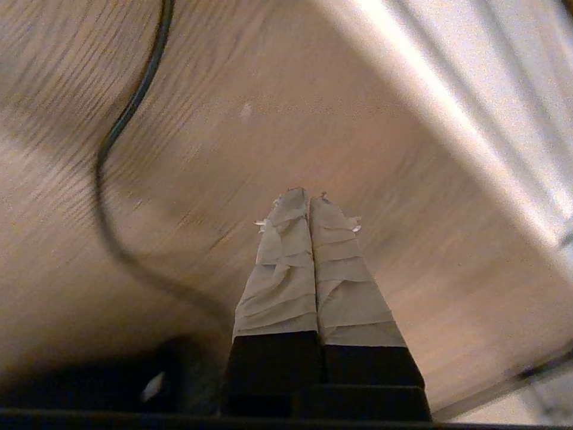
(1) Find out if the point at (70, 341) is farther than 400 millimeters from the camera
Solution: yes
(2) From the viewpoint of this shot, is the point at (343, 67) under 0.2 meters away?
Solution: no
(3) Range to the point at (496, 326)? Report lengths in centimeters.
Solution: approximately 121.4 centimeters
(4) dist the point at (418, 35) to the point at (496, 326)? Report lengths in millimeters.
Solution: approximately 1181 millimeters
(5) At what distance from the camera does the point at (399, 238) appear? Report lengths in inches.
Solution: approximately 24.7 inches
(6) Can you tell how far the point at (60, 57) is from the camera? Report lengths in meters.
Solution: approximately 0.273 meters
